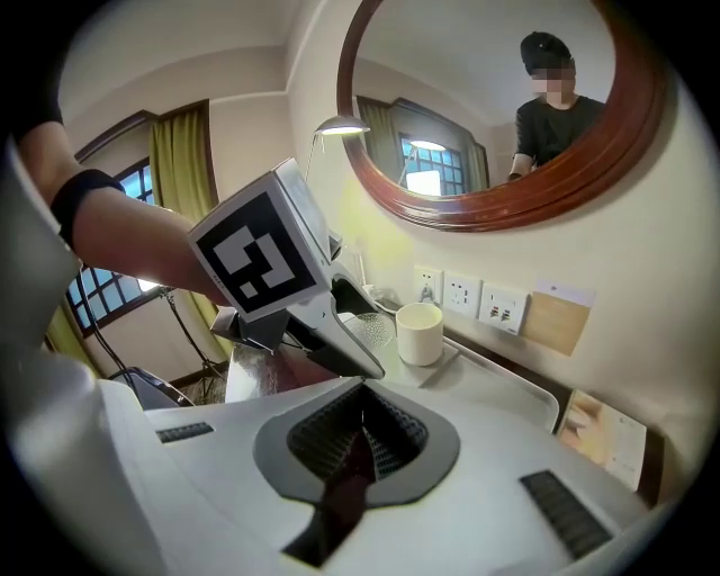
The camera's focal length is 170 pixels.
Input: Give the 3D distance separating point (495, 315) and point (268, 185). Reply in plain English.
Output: In the real scene, point (495, 315) and point (268, 185) are separated by 39.4 centimetres, point to point.
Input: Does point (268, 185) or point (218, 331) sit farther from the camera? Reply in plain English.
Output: Of point (268, 185) and point (218, 331), the more remote from the camera is point (218, 331).
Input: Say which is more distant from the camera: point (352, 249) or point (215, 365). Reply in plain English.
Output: In terms of distance to the camera, between point (352, 249) and point (215, 365) the larger belongs to point (215, 365).
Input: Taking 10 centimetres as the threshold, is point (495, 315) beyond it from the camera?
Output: Yes.
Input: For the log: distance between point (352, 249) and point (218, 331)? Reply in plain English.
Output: The 3D distance between point (352, 249) and point (218, 331) comes to 64.8 centimetres.
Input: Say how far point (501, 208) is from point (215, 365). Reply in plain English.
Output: As the crow flies, point (501, 208) to point (215, 365) is 197.9 centimetres.
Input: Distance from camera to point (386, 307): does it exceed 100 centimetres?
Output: No.
